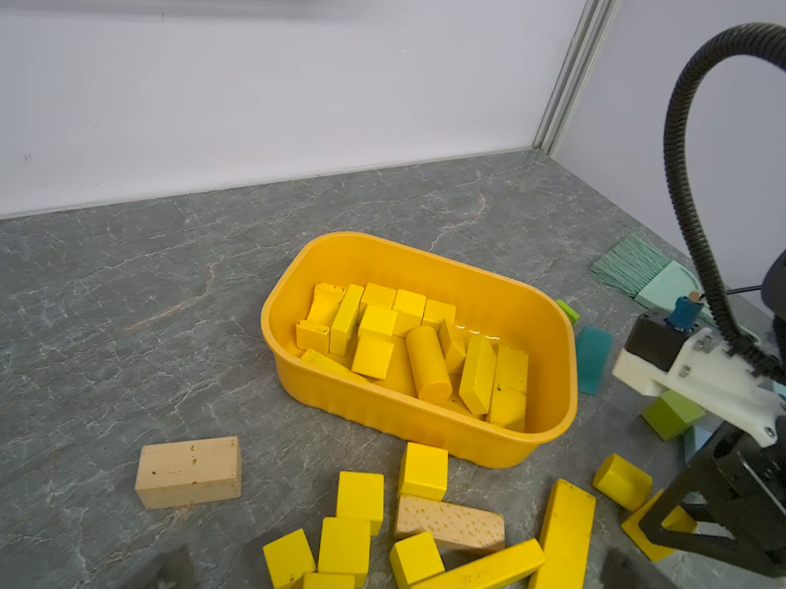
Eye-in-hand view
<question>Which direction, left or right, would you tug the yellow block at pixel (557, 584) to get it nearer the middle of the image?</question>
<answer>Left</answer>
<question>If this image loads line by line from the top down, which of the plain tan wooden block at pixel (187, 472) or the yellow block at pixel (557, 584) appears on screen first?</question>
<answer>The plain tan wooden block</answer>
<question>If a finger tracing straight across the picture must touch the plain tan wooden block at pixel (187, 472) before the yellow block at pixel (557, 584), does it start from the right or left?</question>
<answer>Left</answer>
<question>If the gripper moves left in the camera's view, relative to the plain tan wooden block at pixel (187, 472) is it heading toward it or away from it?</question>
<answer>Toward it</answer>
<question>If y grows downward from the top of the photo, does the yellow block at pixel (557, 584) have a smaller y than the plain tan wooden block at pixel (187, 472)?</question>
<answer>No</answer>
